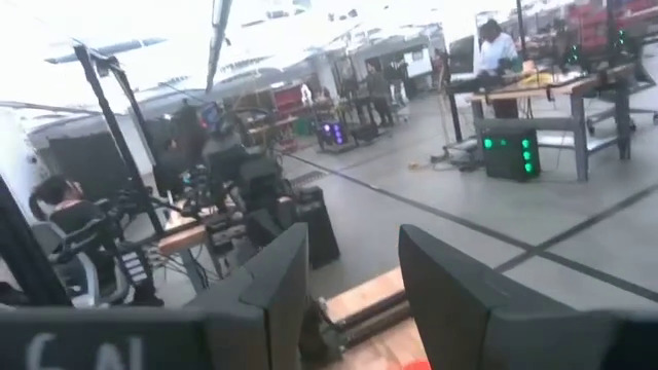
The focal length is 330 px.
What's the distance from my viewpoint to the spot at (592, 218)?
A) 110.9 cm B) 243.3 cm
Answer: B) 243.3 cm
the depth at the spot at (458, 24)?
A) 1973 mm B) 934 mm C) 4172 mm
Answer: C) 4172 mm
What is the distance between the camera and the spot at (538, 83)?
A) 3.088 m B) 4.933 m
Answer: A) 3.088 m
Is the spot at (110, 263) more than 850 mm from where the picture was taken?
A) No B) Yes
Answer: B) Yes
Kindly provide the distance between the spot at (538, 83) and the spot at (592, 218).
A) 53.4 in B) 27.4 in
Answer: A) 53.4 in
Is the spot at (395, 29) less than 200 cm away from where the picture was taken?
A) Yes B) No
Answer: B) No
